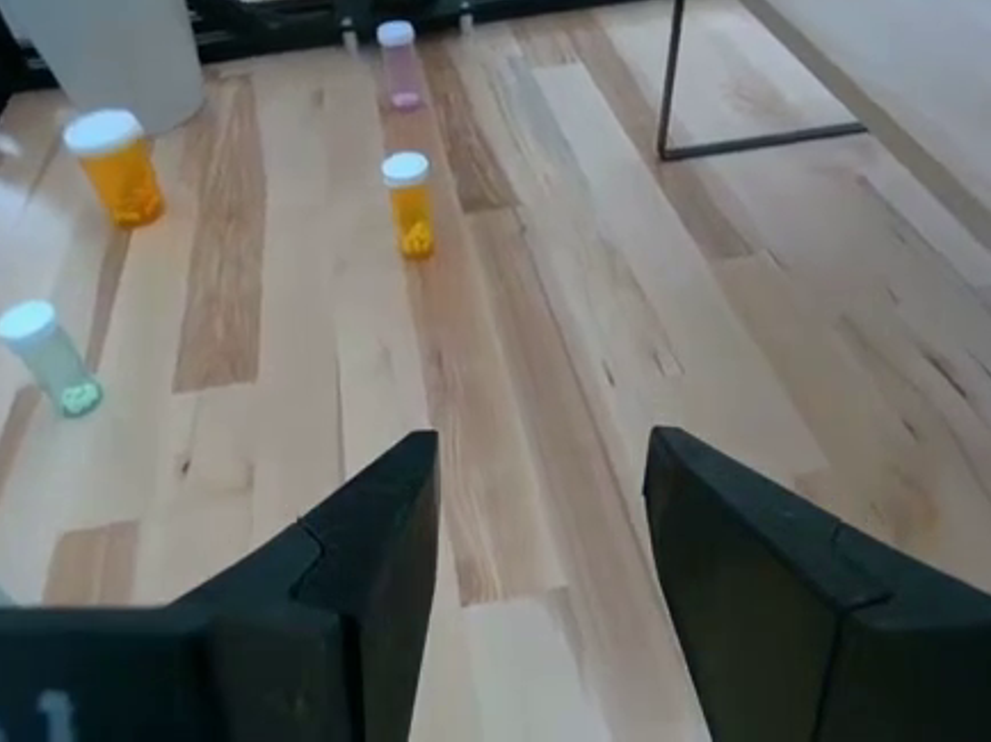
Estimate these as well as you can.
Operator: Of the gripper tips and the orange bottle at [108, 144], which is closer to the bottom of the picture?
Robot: The gripper tips.
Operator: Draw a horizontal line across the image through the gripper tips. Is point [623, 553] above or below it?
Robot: Below.
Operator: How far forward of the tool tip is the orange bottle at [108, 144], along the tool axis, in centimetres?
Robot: 37.5 centimetres.
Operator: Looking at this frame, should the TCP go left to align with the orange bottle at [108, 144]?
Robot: yes
